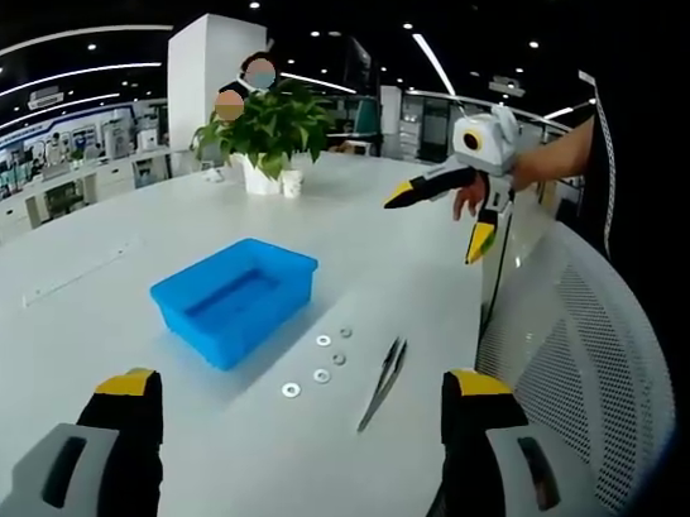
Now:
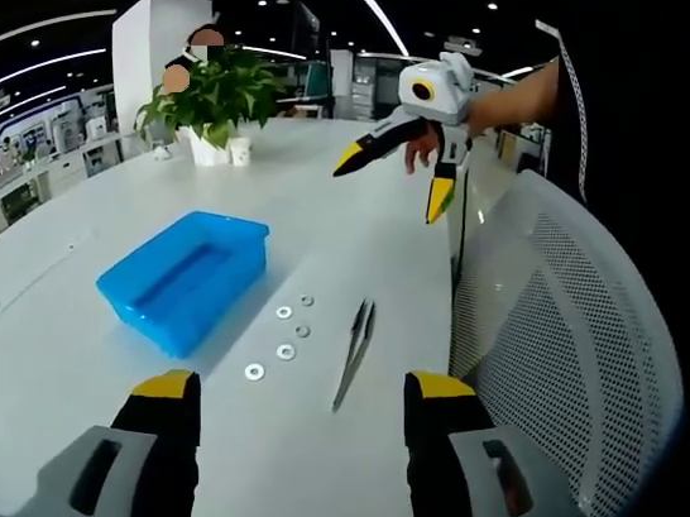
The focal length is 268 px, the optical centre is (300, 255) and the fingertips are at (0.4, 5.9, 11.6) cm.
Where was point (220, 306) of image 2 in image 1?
[266, 328]
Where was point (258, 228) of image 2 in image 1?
[307, 261]
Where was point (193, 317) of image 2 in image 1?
[242, 335]
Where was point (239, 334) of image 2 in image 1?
[280, 355]
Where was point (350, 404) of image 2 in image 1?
[375, 427]
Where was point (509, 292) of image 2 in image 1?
[532, 340]
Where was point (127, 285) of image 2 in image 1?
[180, 296]
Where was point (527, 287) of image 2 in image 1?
[548, 335]
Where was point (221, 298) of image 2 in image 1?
[267, 321]
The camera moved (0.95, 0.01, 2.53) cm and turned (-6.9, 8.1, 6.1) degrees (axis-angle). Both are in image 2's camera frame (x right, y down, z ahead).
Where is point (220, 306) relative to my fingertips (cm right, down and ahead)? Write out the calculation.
Match in image 1: (266, 328)
Lens distortion: too large to triangulate
Estimated depth ≈ 24.4 cm
Right of the camera ≈ -7.7 cm
Down from the camera ≈ 4.9 cm
From the fingertips = (right, down, depth) - fingertips = (-7.7, 4.9, 24.4) - (0.4, 5.9, 11.6) = (-8.1, -1.0, 12.8) cm
Would closing now pinch that exact spot? no
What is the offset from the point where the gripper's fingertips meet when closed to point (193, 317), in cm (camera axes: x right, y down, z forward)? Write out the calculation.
Match in image 1: (242, 335)
Lens distortion: too large to triangulate
Estimated depth ≈ 20.8 cm
Right of the camera ≈ -9.0 cm
Down from the camera ≈ 5.2 cm
From the fingertips = (right, down, depth) - fingertips = (-9.0, 5.2, 20.8) - (0.4, 5.9, 11.6) = (-9.4, -0.7, 9.2) cm
Would closing now pinch that exact spot? no
